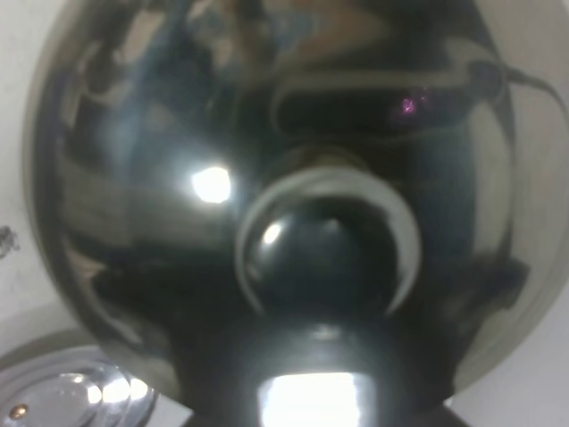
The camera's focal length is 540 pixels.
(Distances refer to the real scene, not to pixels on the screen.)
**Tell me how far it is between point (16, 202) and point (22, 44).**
~1.9 inches

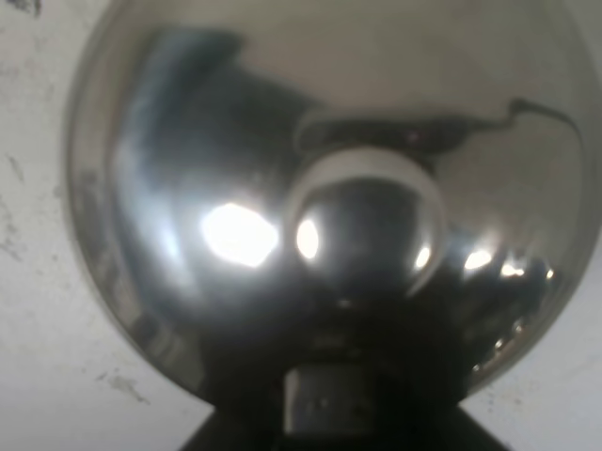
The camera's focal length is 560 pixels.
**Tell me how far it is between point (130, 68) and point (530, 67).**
~4.4 inches

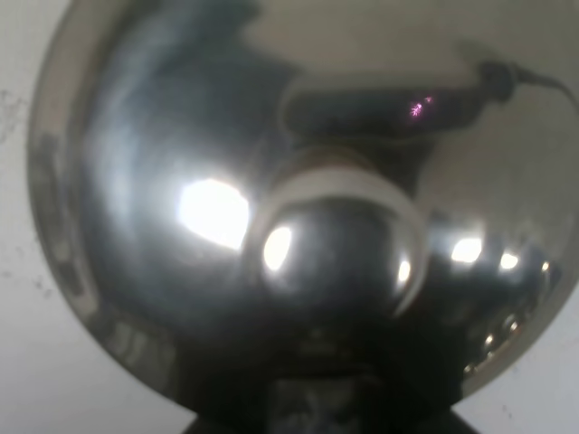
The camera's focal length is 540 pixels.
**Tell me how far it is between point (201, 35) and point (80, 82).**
~1.6 inches

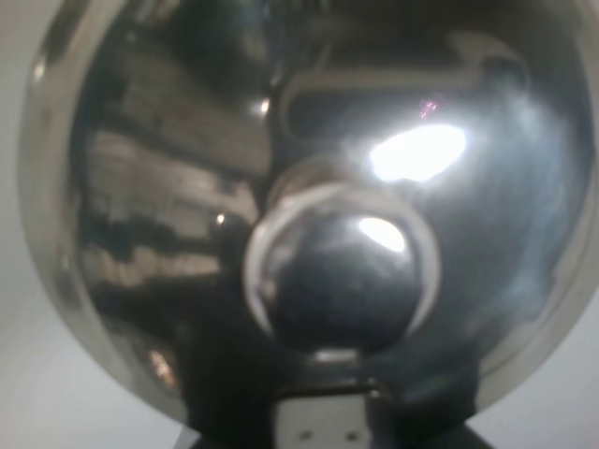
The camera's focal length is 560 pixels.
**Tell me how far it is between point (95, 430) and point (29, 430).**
~1.6 inches

